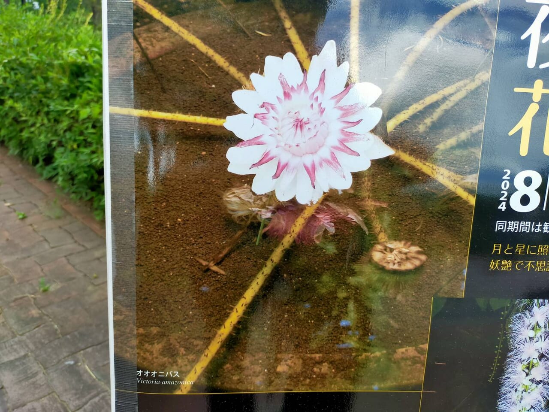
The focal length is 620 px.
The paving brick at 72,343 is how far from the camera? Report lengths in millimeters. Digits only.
1440

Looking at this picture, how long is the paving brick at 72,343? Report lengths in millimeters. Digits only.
180

